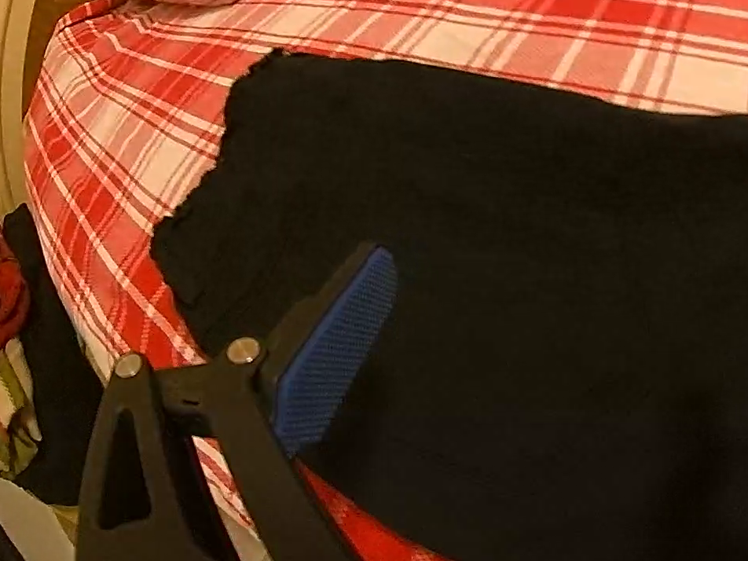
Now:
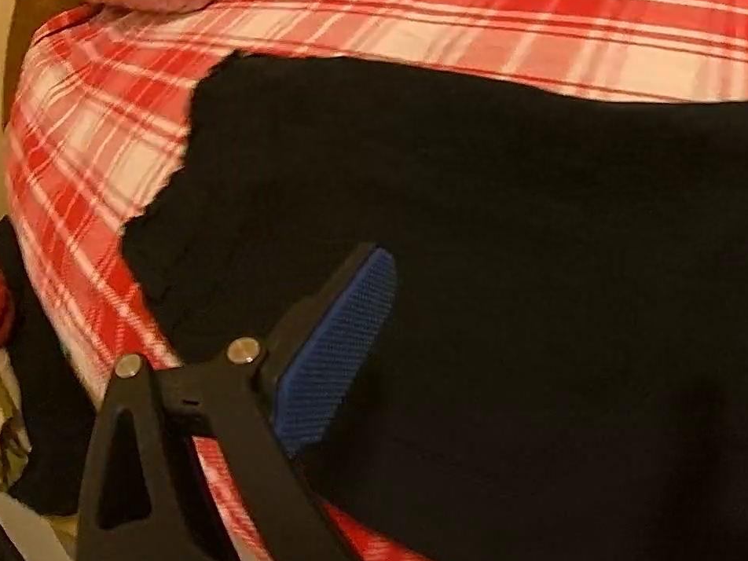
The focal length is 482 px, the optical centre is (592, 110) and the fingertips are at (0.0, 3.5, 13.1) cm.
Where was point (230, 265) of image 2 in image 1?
[269, 273]
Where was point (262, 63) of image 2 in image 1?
[302, 62]
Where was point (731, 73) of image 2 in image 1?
out of view
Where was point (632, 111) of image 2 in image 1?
[678, 121]
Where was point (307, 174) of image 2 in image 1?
[353, 180]
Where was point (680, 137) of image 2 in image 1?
[710, 146]
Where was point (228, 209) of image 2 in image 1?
[267, 214]
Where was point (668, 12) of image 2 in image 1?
[713, 22]
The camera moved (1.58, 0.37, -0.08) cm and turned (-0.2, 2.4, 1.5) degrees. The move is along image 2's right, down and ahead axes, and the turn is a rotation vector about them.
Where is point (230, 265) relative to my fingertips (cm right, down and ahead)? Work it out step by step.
Same point in image 1: (269, 273)
Lens distortion: too large to triangulate
Estimated depth ≈ 14.9 cm
Right of the camera ≈ -14.9 cm
Down from the camera ≈ 6.4 cm
From the fingertips = (right, down, depth) - fingertips = (-14.9, 6.4, 14.9) - (0.0, 3.5, 13.1) = (-14.9, 2.9, 1.8) cm
Between the fingers? no
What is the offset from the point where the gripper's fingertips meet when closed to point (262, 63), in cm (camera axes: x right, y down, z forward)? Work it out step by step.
Same point in image 1: (302, 62)
Lens distortion: too large to triangulate
Estimated depth ≈ 20.9 cm
Right of the camera ≈ -17.4 cm
Down from the camera ≈ -2.5 cm
From the fingertips = (right, down, depth) - fingertips = (-17.4, -2.5, 20.9) - (0.0, 3.5, 13.1) = (-17.4, -6.0, 7.8) cm
Between the fingers? no
